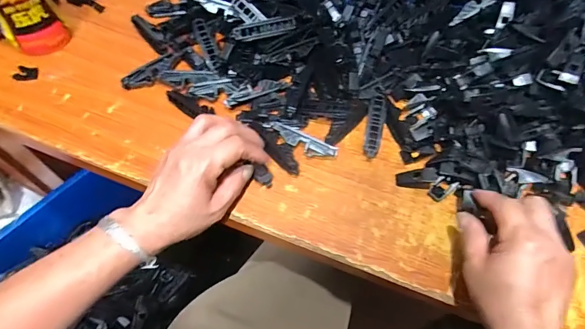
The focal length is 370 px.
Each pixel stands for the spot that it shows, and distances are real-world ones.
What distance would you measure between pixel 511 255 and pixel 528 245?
0.01m

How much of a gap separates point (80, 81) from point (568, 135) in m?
0.58

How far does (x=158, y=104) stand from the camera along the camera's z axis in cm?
46.9

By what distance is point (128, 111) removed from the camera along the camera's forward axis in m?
0.45

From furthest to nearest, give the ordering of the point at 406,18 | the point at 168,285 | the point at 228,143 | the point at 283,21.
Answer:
1. the point at 168,285
2. the point at 406,18
3. the point at 283,21
4. the point at 228,143

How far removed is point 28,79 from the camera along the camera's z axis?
1.491ft

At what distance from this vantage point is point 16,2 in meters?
0.42

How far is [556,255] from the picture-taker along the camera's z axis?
285 millimetres

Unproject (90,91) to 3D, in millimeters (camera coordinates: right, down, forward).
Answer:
(-242, -88, 457)

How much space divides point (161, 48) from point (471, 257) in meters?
0.43

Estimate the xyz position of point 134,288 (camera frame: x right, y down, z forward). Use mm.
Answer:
(-285, 224, 680)

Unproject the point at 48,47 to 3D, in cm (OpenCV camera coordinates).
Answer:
(-30.2, -14.5, 47.4)

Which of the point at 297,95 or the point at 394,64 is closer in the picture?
the point at 297,95

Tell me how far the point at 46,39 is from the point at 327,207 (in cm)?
39.9

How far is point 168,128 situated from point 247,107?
0.333 feet

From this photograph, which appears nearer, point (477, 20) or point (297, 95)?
point (297, 95)

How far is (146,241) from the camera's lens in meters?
0.33

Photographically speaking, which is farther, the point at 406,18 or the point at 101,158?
the point at 406,18

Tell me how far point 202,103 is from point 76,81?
16.5cm

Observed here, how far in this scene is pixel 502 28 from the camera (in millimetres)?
453

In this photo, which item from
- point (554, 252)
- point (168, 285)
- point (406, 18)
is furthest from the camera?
point (168, 285)

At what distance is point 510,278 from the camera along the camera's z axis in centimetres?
28.2

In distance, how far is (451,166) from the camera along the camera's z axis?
400 mm
